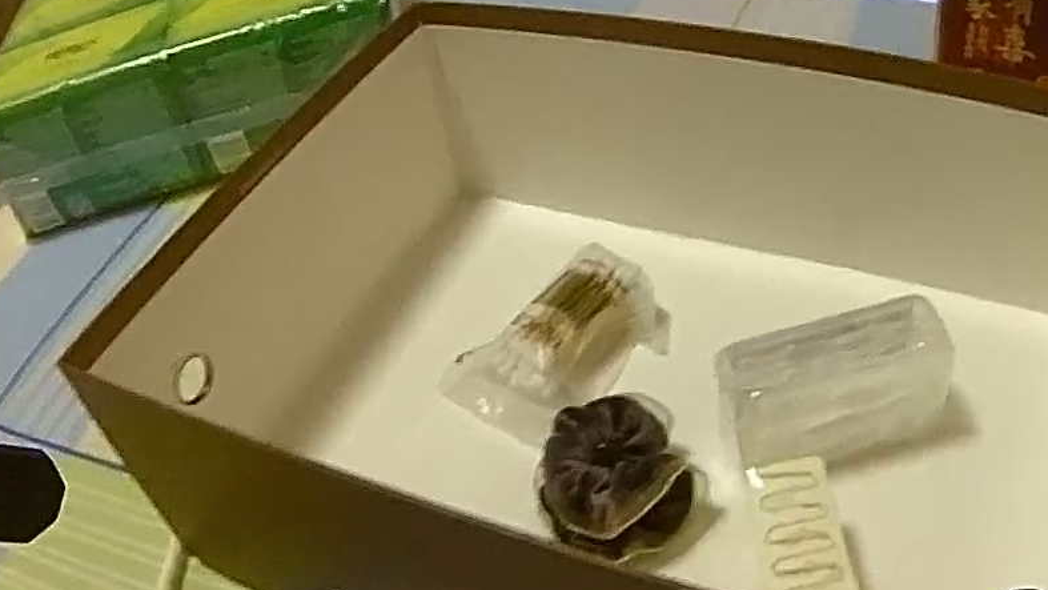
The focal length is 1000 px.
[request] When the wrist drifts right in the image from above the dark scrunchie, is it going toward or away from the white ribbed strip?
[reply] Toward
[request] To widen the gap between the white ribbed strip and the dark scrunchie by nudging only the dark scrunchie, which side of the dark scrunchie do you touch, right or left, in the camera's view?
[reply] Right
